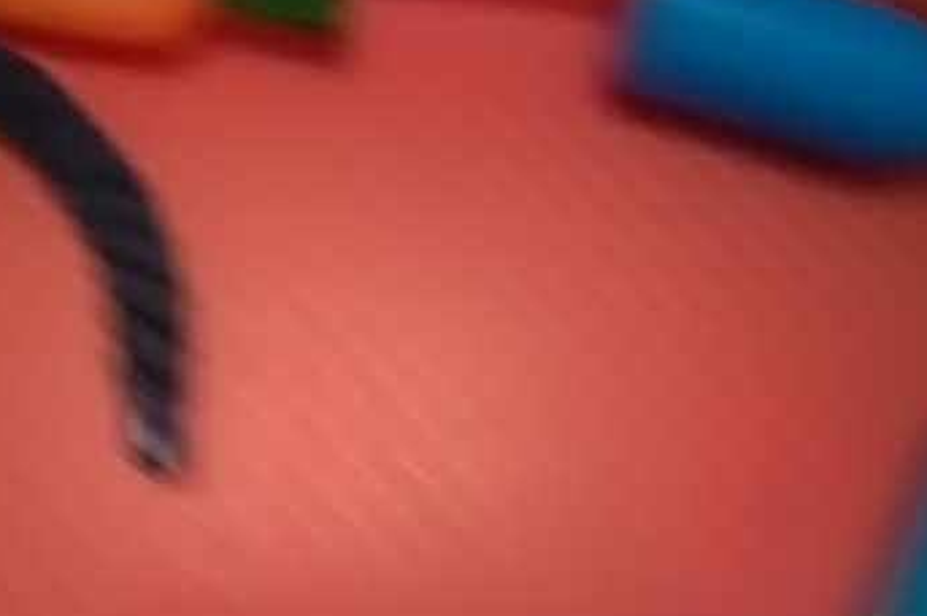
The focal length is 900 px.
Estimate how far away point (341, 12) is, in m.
0.207
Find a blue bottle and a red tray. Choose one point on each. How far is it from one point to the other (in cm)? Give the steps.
Blue bottle: at (741, 44), depth ≈ 19.6 cm
Red tray: at (579, 385), depth ≈ 20.4 cm
Gap across the image ≈ 8.4 cm
Depth gap = 20.4 − 19.6 = 0.8 cm
Distance = √(gap across the image² + depth gap²) = √(8.4² + 0.8²) = 8.4 cm
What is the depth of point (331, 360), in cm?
20.3
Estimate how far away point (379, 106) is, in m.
0.214
